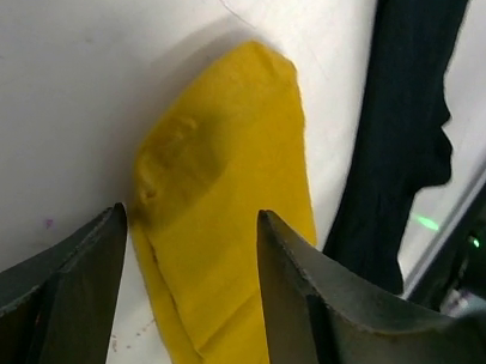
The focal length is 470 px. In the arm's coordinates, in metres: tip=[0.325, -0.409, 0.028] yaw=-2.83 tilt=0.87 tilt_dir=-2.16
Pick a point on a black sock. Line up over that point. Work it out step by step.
Black sock: at (412, 89)
Going straight down, the gripper lands at: (180, 213)
Error right in the picture ~ 0.158 m
Error up in the picture ~ 0.016 m
Picture right, in the arm's axes = (cos(yaw), sin(yaw)) = (cos(-2.83), sin(-2.83)) = (-0.952, -0.307)
Picture up, in the arm's axes = (-sin(yaw), cos(yaw)) = (0.307, -0.952)
Move = error right * picture right + error up * picture up = 0.158 * (-0.952, -0.307) + 0.016 * (0.307, -0.952) = (-0.146, -0.064) m
New position = tip + move = (0.325, -0.409) + (-0.146, -0.064) = (0.179, -0.473) m
Distance to move = sqrt((-0.146)**2 + (-0.064)**2) = 0.159 m
Lined up before moving (within 0.02 m)? 0.159 >= 0.02, so no
